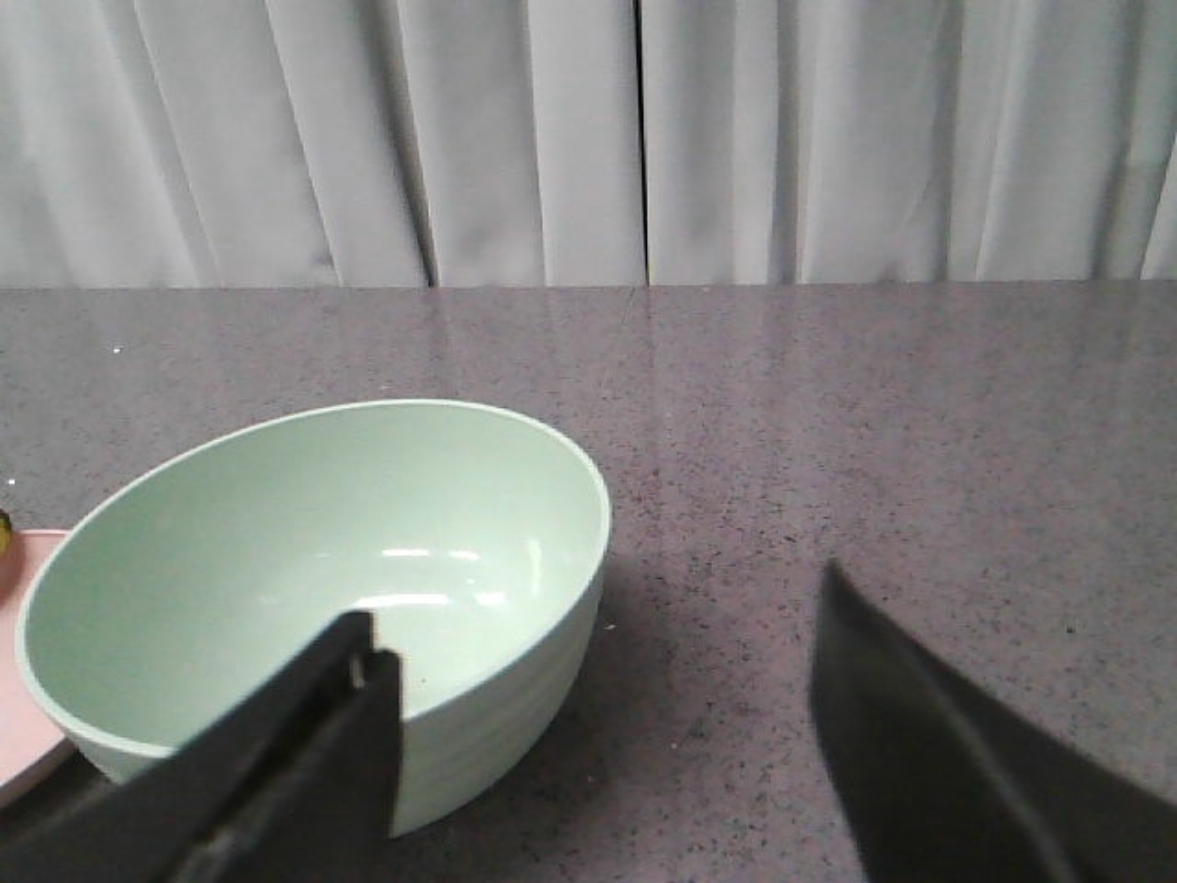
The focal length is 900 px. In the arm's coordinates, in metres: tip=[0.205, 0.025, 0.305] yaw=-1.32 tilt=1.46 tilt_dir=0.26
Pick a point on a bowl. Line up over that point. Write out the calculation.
Bowl: at (451, 519)
Where the gripper would land: below the picture
Offset right in the picture ~ -0.079 m
Offset up in the picture ~ 0.257 m
Picture right, in the arm's axes = (cos(yaw), sin(yaw)) = (cos(-1.32), sin(-1.32)) = (0.248, -0.969)
Picture up, in the arm's axes = (-sin(yaw), cos(yaw)) = (0.969, 0.248)
Move = offset right * picture right + offset up * picture up = -0.079 * (0.248, -0.969) + 0.257 * (0.969, 0.248) = (0.229, 0.140) m
New position = tip + move = (0.205, 0.025) + (0.229, 0.140) = (0.434, 0.165) m
Length of the move = sqrt(0.229**2 + 0.140**2) = 0.268 m
Lined up before the move (within 0.02 m)? 0.268 >= 0.02, so no
